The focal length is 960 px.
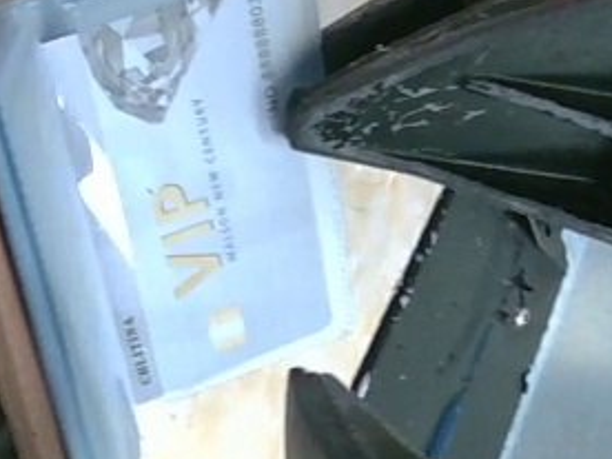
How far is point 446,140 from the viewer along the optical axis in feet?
0.677

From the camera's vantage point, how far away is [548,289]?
448 mm

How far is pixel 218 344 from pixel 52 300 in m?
0.088

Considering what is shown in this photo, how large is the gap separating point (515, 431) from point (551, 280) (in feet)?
0.230

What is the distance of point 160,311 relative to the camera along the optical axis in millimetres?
212

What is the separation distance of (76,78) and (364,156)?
6.2 cm

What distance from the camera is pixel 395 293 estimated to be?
1.120 feet

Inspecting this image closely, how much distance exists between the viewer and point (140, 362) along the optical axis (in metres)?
0.213

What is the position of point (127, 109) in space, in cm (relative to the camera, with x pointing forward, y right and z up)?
(19.2, -3.6, 2.4)

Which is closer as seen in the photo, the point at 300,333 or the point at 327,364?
the point at 300,333

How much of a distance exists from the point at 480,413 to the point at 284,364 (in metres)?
0.139

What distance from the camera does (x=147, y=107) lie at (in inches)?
7.63

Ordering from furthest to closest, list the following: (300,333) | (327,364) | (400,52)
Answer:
(327,364) → (300,333) → (400,52)

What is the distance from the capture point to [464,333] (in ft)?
1.258

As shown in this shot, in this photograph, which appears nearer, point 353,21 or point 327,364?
point 353,21

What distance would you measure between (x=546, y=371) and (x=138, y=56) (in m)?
0.324

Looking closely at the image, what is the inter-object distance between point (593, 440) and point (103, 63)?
41.8cm

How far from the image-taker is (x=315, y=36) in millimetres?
206

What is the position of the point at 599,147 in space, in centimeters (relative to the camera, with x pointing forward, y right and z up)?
(21.2, 6.0, 1.7)

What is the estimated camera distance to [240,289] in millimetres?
219

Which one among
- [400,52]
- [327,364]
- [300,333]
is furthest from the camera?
[327,364]

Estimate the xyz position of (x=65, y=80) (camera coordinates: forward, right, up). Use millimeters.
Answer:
(183, -47, 29)
